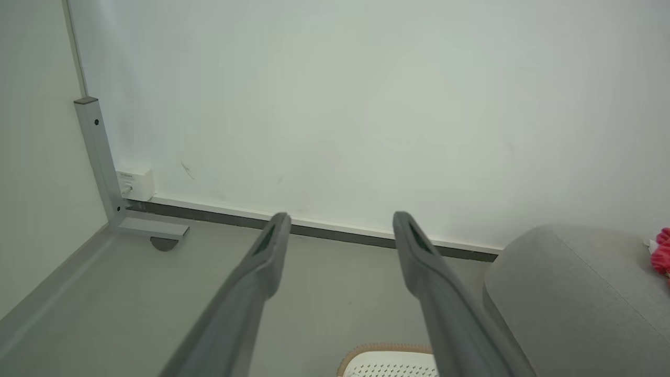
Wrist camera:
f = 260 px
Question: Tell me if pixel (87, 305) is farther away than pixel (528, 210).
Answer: No

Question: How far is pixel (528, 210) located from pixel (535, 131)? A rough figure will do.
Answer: ~0.28 m

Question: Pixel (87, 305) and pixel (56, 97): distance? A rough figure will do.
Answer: 0.43 m or so.

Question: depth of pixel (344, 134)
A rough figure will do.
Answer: Its depth is about 0.68 m.

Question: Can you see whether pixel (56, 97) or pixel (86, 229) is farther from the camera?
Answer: Looks like pixel (86, 229).

